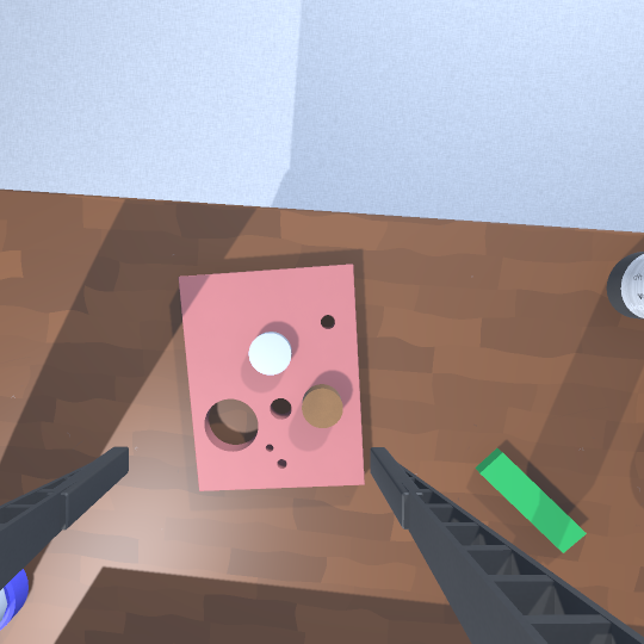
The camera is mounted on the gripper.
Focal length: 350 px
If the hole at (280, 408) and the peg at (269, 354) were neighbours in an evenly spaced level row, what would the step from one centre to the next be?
2.2 in
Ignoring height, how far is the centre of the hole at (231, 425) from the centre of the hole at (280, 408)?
2.0 in
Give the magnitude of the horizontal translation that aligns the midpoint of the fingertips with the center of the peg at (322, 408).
2.1 in
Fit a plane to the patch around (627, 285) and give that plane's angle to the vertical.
0 deg
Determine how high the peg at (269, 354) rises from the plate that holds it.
0.4 in
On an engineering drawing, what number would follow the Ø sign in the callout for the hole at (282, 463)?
0.4 in
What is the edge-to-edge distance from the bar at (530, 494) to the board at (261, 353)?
4.3 in
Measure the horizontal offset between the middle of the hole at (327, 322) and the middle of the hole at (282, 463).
5.7 in
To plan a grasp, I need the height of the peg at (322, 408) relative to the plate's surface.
0.5 in
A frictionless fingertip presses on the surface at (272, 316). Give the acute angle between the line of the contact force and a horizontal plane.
90 deg
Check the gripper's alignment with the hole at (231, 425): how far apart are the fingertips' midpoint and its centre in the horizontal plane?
3.2 in
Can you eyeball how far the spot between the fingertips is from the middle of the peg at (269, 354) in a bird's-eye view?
0.6 in
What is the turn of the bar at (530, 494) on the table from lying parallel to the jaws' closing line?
43 deg
